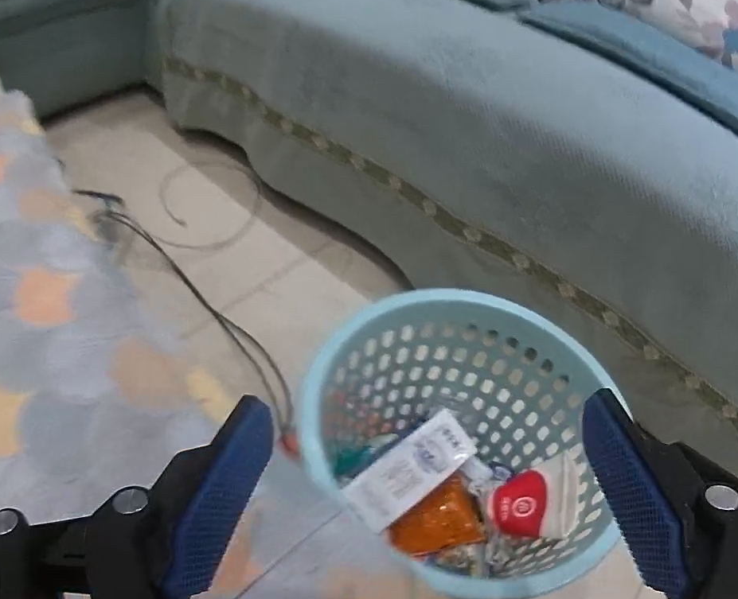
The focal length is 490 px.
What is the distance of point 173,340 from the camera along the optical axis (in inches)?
10.89

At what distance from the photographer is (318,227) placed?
970 mm

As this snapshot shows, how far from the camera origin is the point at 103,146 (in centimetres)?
106.0

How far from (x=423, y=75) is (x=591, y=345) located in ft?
1.57

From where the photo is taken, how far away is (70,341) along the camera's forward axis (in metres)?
0.25

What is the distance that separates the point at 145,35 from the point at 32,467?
1288mm

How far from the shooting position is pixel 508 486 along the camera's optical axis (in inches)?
15.90

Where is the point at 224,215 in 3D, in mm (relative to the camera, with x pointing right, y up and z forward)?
(-297, 167, 960)

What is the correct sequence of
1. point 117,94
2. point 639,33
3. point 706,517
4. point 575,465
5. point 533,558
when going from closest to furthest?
1. point 706,517
2. point 533,558
3. point 575,465
4. point 639,33
5. point 117,94

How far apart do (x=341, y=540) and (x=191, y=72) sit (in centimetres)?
108.2

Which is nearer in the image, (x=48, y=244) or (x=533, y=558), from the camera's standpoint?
(x=48, y=244)

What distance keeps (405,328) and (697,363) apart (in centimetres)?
45.9

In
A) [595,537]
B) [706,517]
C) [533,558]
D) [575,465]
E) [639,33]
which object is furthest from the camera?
[639,33]

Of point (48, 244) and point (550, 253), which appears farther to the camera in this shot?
point (550, 253)

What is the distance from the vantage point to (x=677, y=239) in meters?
0.53

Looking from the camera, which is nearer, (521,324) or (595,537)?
(595,537)

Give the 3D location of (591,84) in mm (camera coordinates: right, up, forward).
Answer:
(338, 333, 651)

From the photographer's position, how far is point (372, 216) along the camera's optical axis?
85.1cm

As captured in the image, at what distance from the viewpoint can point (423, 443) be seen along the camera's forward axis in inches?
16.30

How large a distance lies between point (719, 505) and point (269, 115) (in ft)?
3.11

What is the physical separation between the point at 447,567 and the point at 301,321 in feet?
1.64

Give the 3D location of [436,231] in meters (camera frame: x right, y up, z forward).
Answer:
(0.106, 0.108, 0.764)

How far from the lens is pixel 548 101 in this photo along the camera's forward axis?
23.71 inches
